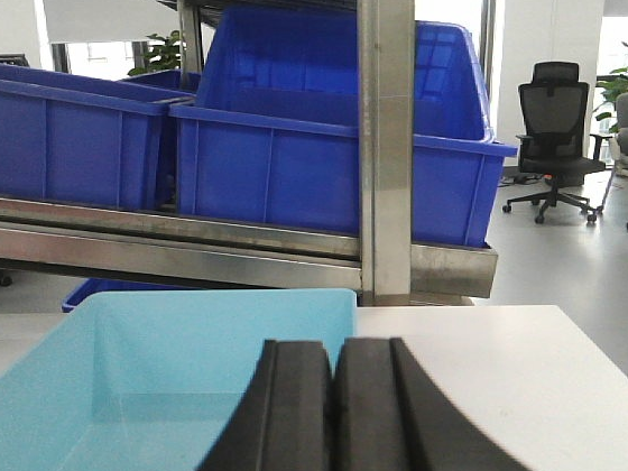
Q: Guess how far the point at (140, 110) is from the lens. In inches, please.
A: Somewhere near 28.3 in.
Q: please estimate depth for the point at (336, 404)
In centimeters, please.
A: The depth is 9.4 cm.
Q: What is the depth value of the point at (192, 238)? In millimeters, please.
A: About 751 mm.
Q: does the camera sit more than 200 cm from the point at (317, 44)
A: no
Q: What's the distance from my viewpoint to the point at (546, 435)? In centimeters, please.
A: Estimated at 45.7 cm.
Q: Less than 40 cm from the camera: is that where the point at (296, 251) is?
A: no
